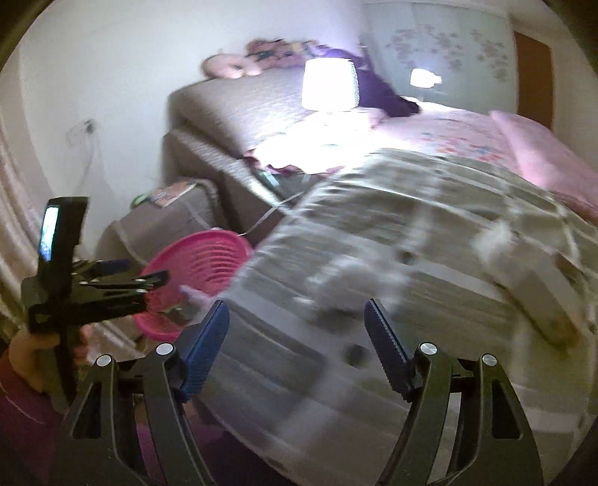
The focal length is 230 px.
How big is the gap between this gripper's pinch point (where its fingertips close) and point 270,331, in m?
0.045

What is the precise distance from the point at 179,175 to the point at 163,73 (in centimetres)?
59.5

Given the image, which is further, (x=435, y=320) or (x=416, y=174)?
(x=416, y=174)

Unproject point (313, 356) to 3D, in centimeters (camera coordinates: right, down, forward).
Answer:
(1.1, 7.4, 14.2)

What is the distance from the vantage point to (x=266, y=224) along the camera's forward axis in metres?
0.888

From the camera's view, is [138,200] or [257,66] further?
[257,66]

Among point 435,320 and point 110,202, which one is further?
point 110,202

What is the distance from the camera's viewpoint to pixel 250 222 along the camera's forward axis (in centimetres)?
97.8

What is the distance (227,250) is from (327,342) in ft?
0.903

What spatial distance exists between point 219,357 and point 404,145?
91.9 cm

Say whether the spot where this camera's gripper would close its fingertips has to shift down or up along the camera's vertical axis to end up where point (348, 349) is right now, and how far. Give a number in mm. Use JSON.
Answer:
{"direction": "down", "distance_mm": 33}

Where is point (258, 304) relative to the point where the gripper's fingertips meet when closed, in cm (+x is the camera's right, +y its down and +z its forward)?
(-3.2, 1.0, 5.0)

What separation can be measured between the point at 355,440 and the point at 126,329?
1.040m

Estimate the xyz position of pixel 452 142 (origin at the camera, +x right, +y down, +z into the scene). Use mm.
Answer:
(680, -450, 764)

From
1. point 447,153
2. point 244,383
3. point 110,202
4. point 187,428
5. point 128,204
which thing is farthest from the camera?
point 128,204

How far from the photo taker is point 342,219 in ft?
0.787

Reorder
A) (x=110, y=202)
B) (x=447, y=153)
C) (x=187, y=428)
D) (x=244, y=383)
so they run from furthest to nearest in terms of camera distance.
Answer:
(x=110, y=202), (x=447, y=153), (x=244, y=383), (x=187, y=428)

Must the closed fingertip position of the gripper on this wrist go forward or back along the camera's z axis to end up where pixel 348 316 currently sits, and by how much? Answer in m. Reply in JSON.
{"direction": "forward", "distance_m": 0.031}

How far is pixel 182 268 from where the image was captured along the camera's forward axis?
0.388m

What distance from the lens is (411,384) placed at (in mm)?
61

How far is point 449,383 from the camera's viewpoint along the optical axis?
51 millimetres

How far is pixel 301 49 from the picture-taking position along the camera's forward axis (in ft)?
4.265

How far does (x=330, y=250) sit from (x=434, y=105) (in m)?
2.236

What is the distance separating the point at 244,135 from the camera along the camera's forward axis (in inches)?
35.31

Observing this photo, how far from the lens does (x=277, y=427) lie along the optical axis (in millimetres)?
107

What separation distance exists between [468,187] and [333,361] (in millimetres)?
297

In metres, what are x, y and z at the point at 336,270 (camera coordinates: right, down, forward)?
(0.033, 0.020, 0.193)
